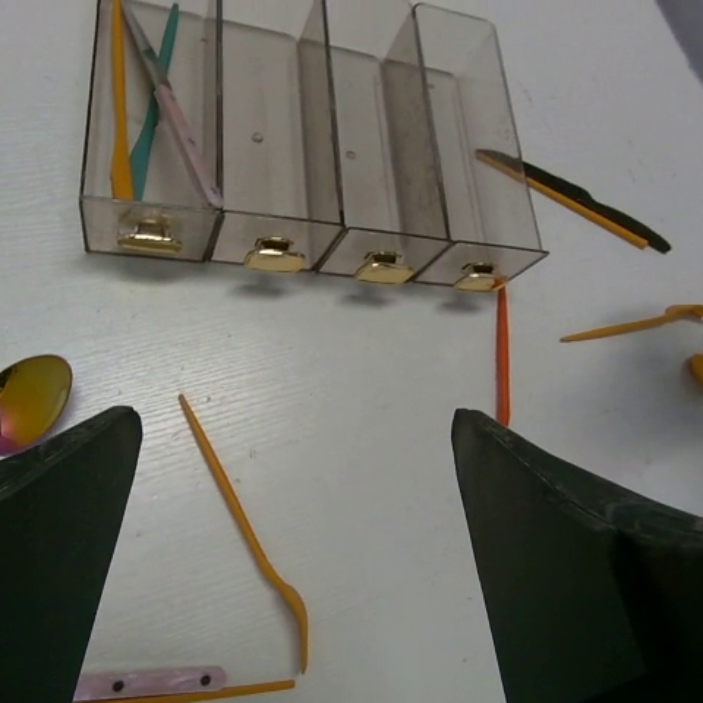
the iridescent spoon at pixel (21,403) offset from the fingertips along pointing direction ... 9.7 cm
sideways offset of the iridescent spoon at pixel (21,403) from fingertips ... 15.7 cm left
